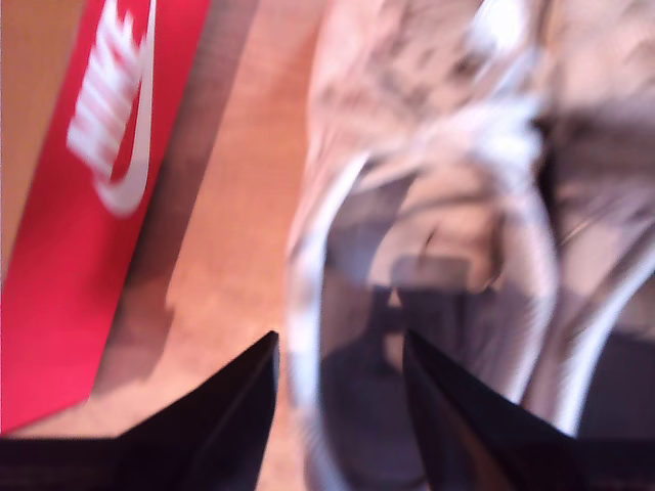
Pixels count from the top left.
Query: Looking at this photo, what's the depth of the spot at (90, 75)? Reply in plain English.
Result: The z-distance from the camera to the spot at (90, 75) is 18.7 cm.
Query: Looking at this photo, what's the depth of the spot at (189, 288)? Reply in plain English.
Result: The z-distance from the camera to the spot at (189, 288) is 24.9 cm.
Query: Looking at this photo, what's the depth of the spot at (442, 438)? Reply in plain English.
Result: The z-distance from the camera to the spot at (442, 438) is 9.8 cm.
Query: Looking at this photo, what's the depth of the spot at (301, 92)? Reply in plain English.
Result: The z-distance from the camera to the spot at (301, 92) is 24.7 cm.
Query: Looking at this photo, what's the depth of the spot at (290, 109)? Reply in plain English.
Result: The z-distance from the camera to the spot at (290, 109) is 24.7 cm.
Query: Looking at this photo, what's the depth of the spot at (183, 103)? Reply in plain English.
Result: The z-distance from the camera to the spot at (183, 103) is 25.9 cm.
